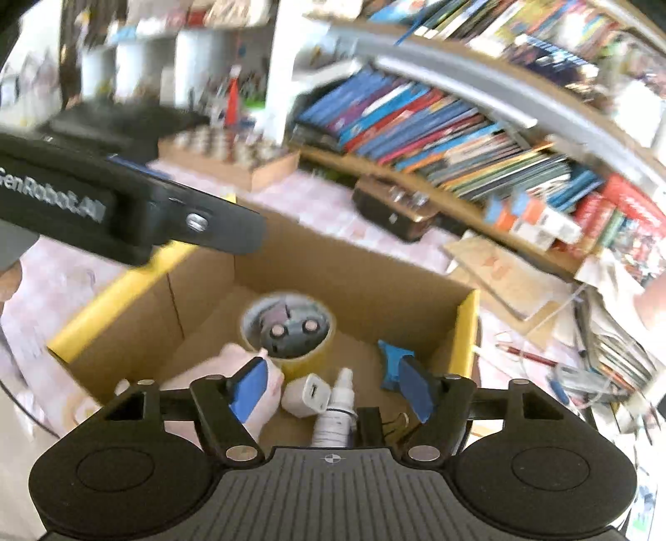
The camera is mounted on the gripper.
Which is closer: the spot at pixel x=137, y=274, the spot at pixel x=325, y=351?
spot at pixel x=137, y=274
Do you think the spot at pixel x=277, y=296 or the spot at pixel x=284, y=45 is closer to the camera?
spot at pixel x=277, y=296
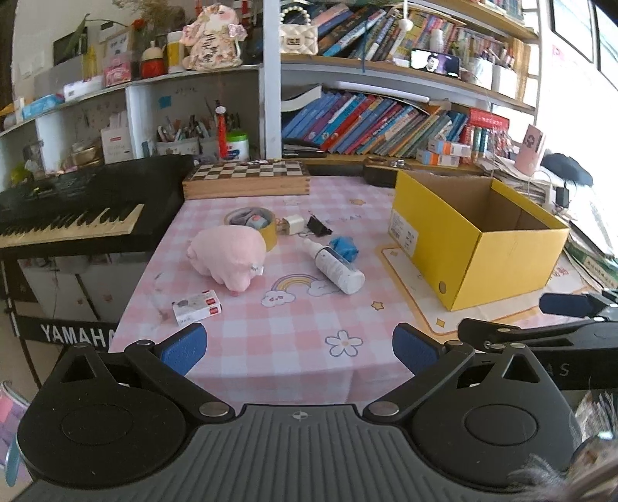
Which is closer: the spot at pixel x=162, y=326, the spot at pixel x=211, y=175?
spot at pixel x=162, y=326
Do you think the spot at pixel x=530, y=312 or the spot at pixel x=430, y=127 is closer to the camera?
spot at pixel x=530, y=312
